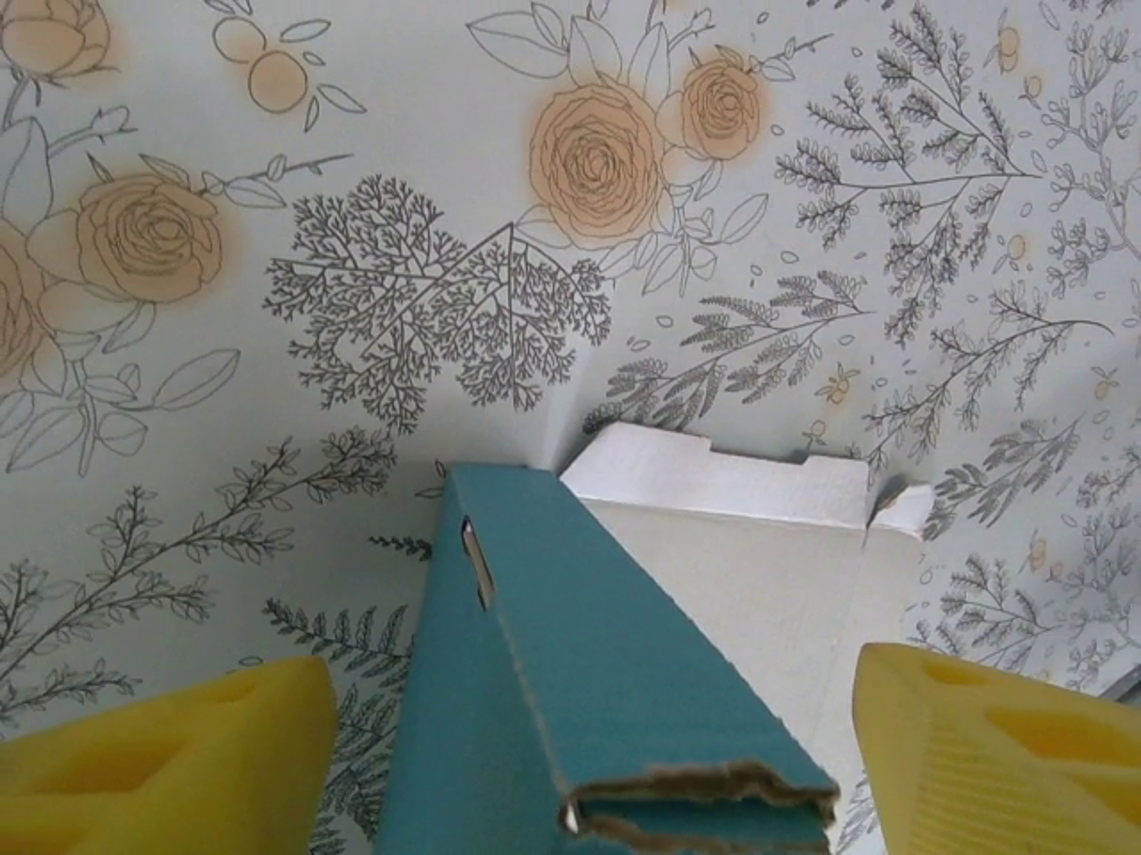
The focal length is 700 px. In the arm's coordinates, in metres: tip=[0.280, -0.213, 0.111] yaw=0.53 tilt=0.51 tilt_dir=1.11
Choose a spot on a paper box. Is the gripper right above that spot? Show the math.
Paper box: at (576, 649)
Going straight down, the gripper lands at: (452, 531)
Gap right in the picture: about -0.004 m
Gap up in the picture: about 0.008 m (measured parallel to the ground, though from here the point appears below the landing spot)
Picture right, in the arm's axes = (cos(yaw), sin(yaw)) = (cos(0.53), sin(0.53)) = (0.863, 0.506)
Picture up, in the arm's axes = (-sin(yaw), cos(yaw)) = (-0.506, 0.863)
Move = gap right * picture right + gap up * picture up = -0.004 * (0.863, 0.506) + 0.008 * (-0.506, 0.863) = (-0.008, 0.005) m
Goal = tip + move = (0.280, -0.213) + (-0.008, 0.005) = (0.272, -0.208) m
Length of the move = sqrt((-0.008)^2 + 0.005^2) = 0.009 m
Lined up (within 0.02 m)? 0.009 < 0.02, so yes
